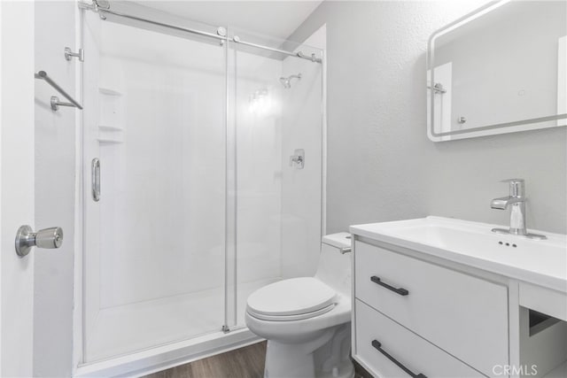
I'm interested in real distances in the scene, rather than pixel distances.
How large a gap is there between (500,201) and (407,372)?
0.60 metres

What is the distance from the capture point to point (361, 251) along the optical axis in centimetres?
101

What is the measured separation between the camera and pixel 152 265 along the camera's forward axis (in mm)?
2205

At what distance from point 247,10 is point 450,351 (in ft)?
7.78

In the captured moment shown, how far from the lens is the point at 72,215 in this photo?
1.39 meters

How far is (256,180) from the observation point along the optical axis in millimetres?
2197

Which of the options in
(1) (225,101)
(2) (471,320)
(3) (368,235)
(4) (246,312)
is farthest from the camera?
(1) (225,101)

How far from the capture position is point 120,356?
1526 mm

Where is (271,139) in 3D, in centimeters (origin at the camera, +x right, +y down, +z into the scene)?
(-10, -40, 224)

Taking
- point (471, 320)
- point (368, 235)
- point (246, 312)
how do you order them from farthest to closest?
point (246, 312) > point (368, 235) > point (471, 320)

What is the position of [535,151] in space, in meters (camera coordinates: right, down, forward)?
(0.85, -0.12, 0.93)

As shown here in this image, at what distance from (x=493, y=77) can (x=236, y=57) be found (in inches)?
62.0

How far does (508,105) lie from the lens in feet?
3.26

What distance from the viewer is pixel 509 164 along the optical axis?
100 cm

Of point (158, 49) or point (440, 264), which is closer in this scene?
point (440, 264)

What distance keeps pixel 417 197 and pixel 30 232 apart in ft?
4.57

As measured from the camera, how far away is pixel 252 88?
2133mm

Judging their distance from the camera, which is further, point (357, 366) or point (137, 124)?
point (137, 124)

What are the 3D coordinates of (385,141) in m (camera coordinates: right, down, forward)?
(0.56, -0.26, 1.50)

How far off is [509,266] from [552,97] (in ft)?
2.18

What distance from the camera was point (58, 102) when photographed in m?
1.10

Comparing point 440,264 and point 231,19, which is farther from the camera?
point 231,19

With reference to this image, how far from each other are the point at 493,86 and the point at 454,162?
31 centimetres
